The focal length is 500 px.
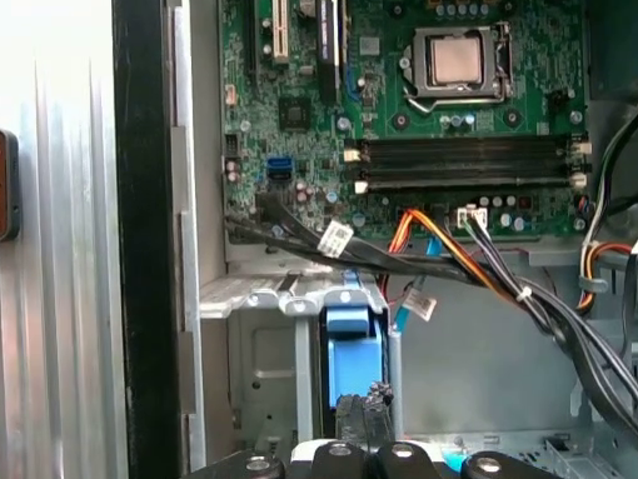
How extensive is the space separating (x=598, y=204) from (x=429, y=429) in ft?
0.641

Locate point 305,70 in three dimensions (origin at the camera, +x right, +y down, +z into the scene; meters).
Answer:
(-0.009, -0.112, 0.326)

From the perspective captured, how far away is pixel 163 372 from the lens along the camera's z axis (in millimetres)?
180

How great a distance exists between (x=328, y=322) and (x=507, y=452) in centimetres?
22.9

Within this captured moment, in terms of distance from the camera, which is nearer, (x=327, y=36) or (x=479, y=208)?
(x=327, y=36)

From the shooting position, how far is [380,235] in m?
0.331

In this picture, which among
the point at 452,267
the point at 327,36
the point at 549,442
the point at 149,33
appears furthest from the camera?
the point at 549,442

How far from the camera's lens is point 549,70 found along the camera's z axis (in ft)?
1.064

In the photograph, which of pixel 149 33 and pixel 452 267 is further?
pixel 452 267

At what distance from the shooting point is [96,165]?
1.158ft

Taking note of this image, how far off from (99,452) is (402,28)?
0.367m

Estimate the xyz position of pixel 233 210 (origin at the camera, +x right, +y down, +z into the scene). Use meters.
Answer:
(-0.057, -0.019, 0.331)

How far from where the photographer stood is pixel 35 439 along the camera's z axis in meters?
0.365

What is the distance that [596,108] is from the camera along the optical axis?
1.100 feet

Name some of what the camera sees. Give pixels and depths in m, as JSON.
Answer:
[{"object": "motherboard", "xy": [432, 66], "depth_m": 0.323}, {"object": "disk", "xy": [349, 367], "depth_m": 0.196}]

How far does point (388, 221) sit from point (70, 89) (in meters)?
0.244

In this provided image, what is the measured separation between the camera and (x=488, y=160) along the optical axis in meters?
0.321

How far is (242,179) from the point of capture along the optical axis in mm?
333
